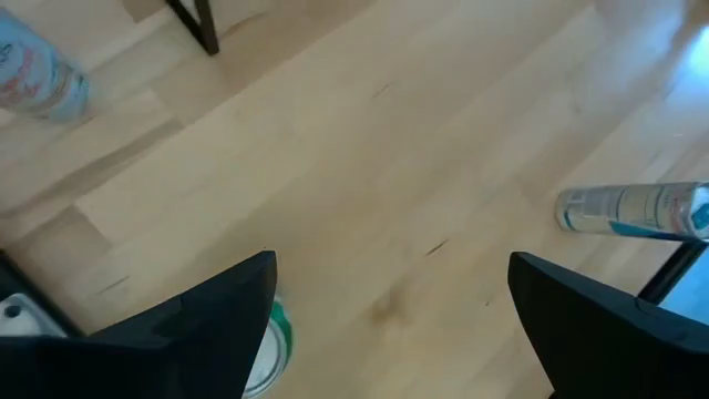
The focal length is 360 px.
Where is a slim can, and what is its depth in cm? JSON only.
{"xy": [656, 211], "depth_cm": 31.4}
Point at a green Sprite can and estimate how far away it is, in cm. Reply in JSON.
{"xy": [277, 343], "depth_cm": 22.1}
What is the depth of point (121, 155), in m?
0.30
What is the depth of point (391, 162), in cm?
36.8
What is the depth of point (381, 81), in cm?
36.6
